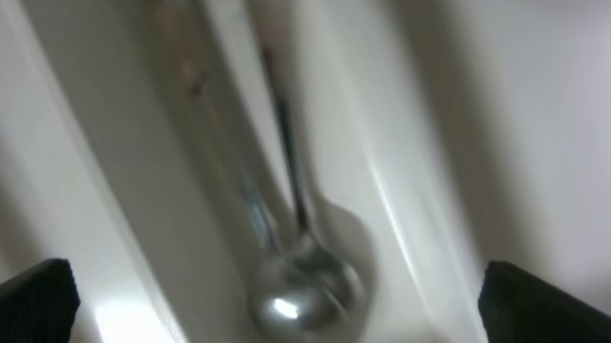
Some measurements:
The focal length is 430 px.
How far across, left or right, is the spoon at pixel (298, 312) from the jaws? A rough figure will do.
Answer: 1 cm right
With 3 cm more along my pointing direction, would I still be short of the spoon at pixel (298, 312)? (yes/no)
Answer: yes
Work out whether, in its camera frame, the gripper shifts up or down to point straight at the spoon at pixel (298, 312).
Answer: down
